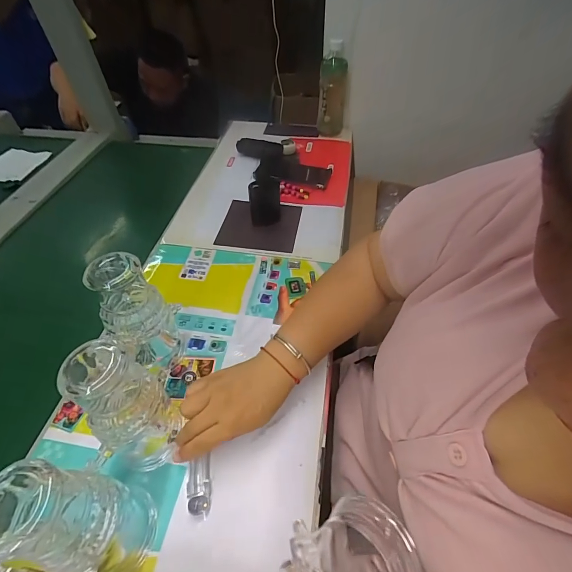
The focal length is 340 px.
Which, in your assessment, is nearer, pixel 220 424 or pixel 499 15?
pixel 220 424

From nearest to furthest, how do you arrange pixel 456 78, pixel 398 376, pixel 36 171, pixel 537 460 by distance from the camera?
pixel 537 460 → pixel 398 376 → pixel 36 171 → pixel 456 78

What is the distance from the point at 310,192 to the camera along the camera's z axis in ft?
2.39

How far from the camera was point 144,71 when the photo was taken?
1.22 meters

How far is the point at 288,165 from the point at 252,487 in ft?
2.24

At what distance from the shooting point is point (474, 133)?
3.516ft

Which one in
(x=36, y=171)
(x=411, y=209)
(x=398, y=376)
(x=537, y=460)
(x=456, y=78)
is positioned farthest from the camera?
(x=456, y=78)

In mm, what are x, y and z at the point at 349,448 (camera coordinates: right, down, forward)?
(82, 212, 440)

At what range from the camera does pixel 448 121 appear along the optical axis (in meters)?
1.01

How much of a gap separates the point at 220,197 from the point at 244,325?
378mm

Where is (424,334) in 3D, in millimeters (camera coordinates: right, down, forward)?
(120, 42, 293)

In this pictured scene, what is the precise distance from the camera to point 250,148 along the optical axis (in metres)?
0.81

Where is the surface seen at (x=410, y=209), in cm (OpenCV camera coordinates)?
(13.0, -8.0, 35.2)

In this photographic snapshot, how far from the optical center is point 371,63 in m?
0.82

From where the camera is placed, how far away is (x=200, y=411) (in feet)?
1.16

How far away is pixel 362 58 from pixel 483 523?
922 millimetres

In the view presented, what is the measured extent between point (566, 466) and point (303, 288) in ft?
1.27

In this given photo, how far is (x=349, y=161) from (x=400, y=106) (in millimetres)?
244

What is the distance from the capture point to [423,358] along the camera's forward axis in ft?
0.93

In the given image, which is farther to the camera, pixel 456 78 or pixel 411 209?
pixel 456 78

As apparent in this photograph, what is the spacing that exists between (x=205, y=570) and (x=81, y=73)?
40.03 inches

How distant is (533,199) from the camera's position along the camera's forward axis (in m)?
0.22

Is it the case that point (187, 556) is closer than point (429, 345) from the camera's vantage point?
No
